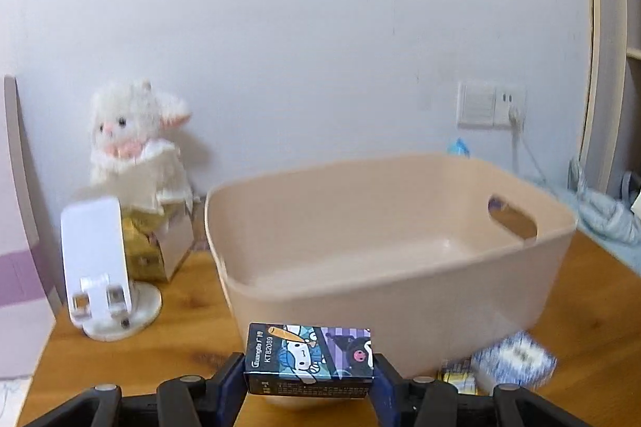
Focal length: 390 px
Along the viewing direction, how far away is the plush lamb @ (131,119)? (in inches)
around 18.3 inches

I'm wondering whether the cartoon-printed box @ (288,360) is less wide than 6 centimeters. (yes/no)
yes

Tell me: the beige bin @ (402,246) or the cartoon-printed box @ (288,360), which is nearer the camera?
the cartoon-printed box

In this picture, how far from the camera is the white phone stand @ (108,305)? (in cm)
around 32.6 centimeters

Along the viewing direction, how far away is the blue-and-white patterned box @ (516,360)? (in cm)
around 27.4 centimeters

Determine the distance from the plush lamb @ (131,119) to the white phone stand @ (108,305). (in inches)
around 11.1 inches

